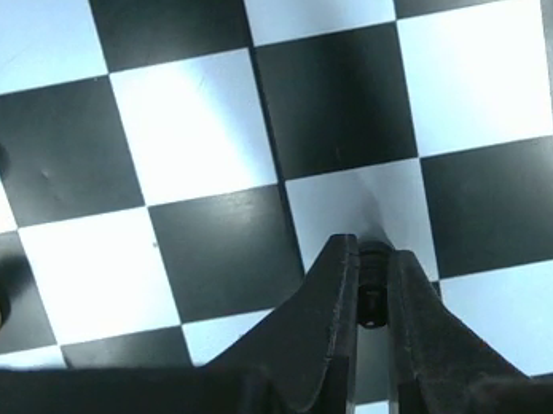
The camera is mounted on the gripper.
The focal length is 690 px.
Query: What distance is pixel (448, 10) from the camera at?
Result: 14.4 centimetres
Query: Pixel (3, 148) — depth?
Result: 16.6 centimetres
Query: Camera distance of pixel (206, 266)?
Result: 17.1 centimetres
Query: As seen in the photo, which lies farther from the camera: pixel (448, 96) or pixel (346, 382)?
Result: pixel (448, 96)
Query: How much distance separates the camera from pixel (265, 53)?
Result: 15.2 centimetres
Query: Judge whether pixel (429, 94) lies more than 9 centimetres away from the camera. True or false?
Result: true
